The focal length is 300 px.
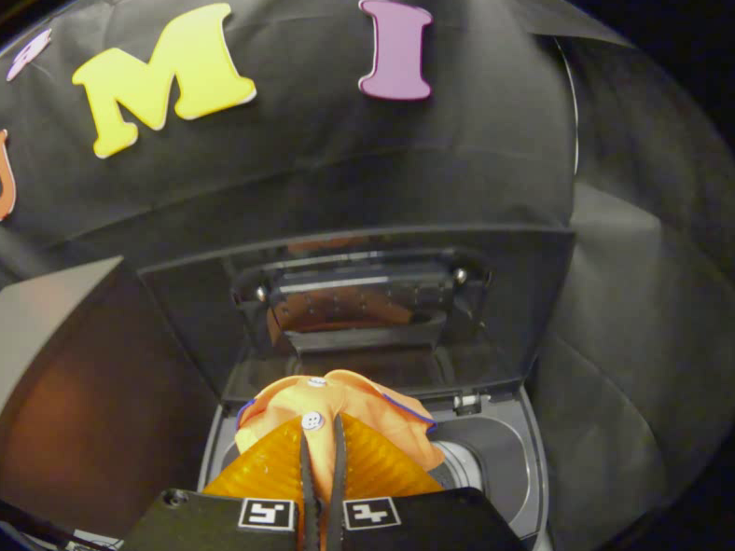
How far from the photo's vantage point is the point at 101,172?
0.404 meters

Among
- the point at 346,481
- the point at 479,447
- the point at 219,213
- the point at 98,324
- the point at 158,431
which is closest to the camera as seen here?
the point at 346,481

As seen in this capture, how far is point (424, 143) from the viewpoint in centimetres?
56.2

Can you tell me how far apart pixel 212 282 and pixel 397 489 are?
207 mm

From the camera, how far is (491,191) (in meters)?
0.593

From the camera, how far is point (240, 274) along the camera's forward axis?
211 mm

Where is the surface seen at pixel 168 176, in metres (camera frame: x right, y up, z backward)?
(-0.386, 0.240, -0.473)

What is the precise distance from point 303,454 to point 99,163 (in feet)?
2.307

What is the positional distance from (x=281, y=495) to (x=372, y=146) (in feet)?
2.016

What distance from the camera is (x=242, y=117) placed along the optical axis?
0.438m

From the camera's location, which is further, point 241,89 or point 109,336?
point 241,89

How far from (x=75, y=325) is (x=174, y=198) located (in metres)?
0.448

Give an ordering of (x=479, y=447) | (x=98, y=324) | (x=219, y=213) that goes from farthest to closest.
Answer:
(x=219, y=213)
(x=479, y=447)
(x=98, y=324)

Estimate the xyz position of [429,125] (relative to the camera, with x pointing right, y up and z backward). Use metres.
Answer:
(0.138, 0.355, -0.536)

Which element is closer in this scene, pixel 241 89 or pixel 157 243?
pixel 241 89

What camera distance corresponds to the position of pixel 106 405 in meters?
0.168

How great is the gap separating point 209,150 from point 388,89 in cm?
36.4

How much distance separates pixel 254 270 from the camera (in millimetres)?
210

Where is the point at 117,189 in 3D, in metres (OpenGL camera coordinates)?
(-0.516, 0.230, -0.447)

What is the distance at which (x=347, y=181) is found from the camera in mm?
592

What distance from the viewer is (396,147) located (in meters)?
0.561

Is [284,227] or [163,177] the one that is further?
[284,227]

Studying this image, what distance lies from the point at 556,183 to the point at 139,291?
0.730m
